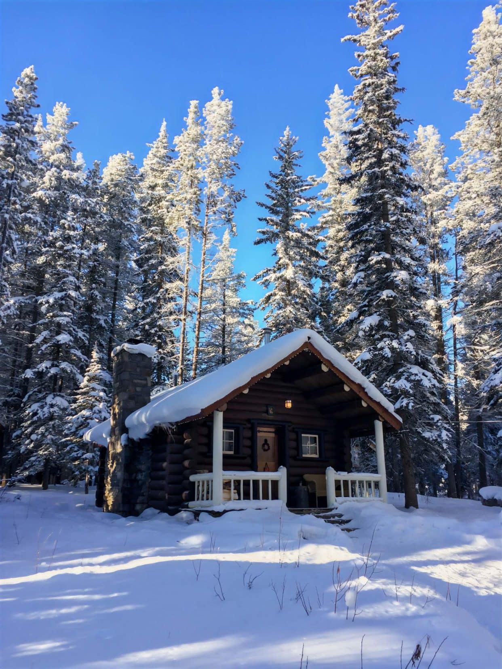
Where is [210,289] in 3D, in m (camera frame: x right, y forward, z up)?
(-3.17, 36.62, 3.59)

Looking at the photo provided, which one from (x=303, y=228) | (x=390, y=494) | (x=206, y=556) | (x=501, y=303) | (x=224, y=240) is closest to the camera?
(x=206, y=556)

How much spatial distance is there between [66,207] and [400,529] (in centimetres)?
2948

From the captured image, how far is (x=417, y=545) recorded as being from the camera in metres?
10.0

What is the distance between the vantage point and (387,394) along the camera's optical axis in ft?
57.2

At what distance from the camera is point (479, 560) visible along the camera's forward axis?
937cm

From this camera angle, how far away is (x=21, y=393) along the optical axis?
29.8m

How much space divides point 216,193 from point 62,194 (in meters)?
11.6

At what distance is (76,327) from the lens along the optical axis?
27.5 meters

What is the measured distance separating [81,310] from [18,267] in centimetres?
514

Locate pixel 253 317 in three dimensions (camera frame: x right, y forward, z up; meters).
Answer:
(0.23, 41.22, 1.49)

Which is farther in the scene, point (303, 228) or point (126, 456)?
point (303, 228)

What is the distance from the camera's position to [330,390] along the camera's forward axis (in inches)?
564

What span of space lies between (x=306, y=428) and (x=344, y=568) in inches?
328

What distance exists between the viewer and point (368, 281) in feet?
62.6

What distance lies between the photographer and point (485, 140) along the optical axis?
21562mm

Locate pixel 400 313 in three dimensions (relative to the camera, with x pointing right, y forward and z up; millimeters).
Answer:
(5868, 18250, 834)

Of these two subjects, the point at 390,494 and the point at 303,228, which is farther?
the point at 303,228

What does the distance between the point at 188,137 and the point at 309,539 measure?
24.9m

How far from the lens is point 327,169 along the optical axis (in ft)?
113

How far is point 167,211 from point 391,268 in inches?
655

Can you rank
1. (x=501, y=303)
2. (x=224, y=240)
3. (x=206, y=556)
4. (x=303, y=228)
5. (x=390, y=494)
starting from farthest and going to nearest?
(x=224, y=240) > (x=303, y=228) > (x=390, y=494) > (x=501, y=303) > (x=206, y=556)

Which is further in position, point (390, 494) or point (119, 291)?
point (119, 291)
